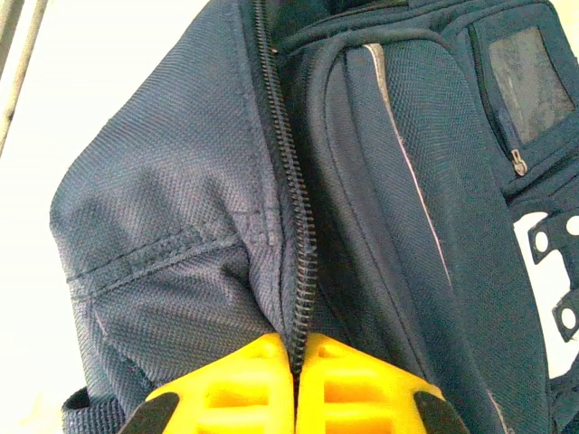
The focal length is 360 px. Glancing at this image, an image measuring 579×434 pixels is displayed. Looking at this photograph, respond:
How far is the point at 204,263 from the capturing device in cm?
9.2

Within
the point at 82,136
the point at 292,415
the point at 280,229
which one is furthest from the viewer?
the point at 82,136

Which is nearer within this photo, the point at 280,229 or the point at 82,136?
the point at 280,229

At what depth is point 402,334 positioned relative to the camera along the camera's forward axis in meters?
0.126

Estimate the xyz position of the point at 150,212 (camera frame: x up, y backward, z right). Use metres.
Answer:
(0.002, -0.094, -0.037)

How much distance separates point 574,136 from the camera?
0.925 feet

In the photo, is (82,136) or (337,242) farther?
(82,136)

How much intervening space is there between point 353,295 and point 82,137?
0.254 m

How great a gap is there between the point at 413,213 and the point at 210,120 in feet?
0.296

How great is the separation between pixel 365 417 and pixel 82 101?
0.308 m

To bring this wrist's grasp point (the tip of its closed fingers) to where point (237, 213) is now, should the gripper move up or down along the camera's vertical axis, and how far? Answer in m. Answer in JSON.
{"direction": "up", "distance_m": 0.037}

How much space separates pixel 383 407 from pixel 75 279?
83 millimetres

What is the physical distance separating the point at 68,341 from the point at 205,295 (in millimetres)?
240

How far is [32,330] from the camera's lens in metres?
0.263

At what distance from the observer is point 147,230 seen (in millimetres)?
94

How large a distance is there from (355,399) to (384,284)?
0.192ft

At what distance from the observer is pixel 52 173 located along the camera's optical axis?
0.271m

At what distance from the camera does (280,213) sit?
3.38 inches

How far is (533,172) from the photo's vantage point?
269 millimetres

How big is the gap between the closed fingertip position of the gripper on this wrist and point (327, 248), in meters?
0.045

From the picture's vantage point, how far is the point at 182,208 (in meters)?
0.093

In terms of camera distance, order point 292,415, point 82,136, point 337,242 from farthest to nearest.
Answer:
point 82,136, point 337,242, point 292,415

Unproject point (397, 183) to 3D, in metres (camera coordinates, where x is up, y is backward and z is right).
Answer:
(0.015, -0.143, 0.043)

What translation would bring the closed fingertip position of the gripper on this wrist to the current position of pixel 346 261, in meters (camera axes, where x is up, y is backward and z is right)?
(0.021, -0.033, 0.019)

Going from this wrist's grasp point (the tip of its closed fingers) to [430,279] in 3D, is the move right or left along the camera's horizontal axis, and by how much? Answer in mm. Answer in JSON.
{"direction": "right", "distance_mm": 56}

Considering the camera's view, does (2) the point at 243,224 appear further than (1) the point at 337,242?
No

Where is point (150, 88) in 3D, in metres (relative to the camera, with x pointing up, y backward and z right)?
(0.037, -0.100, -0.039)
